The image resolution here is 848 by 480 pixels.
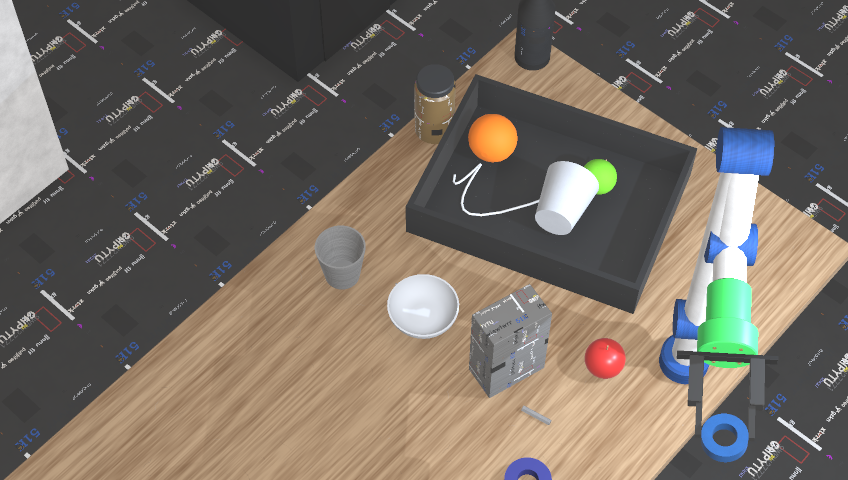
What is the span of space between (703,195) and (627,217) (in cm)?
14.1

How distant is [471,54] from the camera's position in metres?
3.903

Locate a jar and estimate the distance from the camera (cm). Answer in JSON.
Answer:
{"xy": [434, 102], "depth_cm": 251.2}

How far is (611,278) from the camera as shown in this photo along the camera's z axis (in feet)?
7.818

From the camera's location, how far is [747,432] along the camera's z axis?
6.342 ft

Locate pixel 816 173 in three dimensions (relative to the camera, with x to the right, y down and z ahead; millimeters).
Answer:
(961, -163, 3702)

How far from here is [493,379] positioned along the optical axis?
2303 millimetres

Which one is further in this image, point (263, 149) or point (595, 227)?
point (263, 149)

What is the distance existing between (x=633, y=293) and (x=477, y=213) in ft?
1.016

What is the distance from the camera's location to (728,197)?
6.524 ft

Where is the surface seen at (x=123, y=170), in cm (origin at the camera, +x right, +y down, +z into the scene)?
(-73.6, -17.0, 370.3)

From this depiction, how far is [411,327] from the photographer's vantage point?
241.6 centimetres

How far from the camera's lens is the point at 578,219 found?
2.479 metres

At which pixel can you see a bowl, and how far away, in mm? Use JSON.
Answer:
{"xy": [423, 306], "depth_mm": 2437}

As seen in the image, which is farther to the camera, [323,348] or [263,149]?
[263,149]

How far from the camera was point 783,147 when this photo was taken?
3.745 meters

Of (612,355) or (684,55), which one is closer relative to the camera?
(612,355)

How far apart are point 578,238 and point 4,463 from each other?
148.3 cm

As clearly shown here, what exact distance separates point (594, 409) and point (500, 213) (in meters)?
0.386
